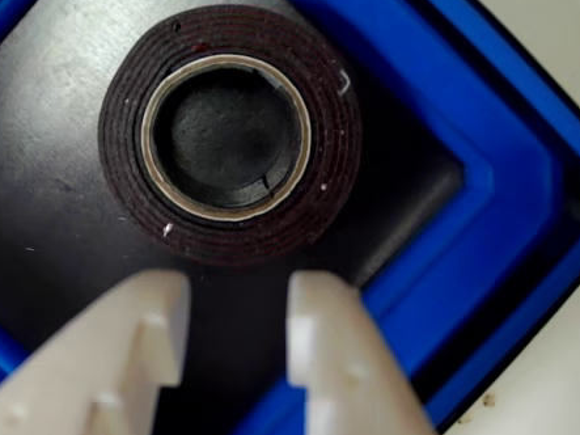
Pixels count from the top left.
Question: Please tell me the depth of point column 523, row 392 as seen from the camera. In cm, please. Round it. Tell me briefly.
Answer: Point column 523, row 392 sits about 18 centimetres away.

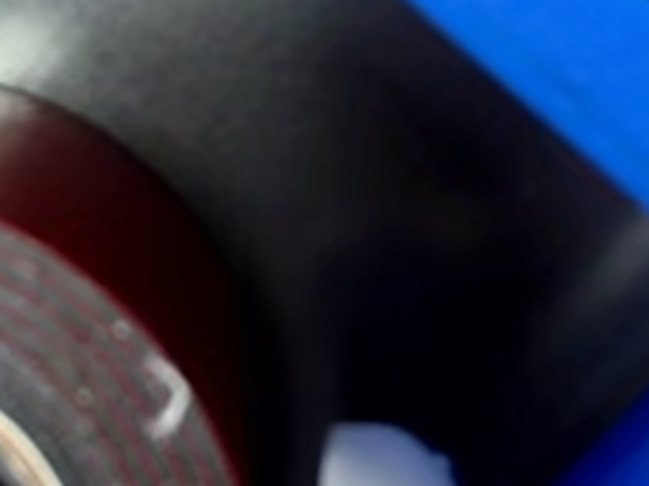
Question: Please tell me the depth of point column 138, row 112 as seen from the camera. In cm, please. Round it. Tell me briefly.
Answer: Point column 138, row 112 sits about 15 centimetres away.

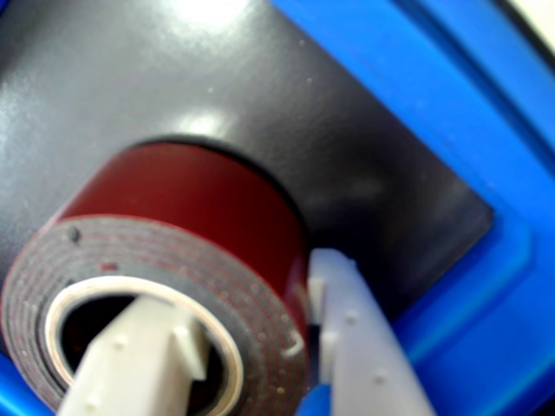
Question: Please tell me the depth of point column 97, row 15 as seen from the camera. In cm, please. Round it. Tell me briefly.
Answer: Point column 97, row 15 sits about 12 centimetres away.

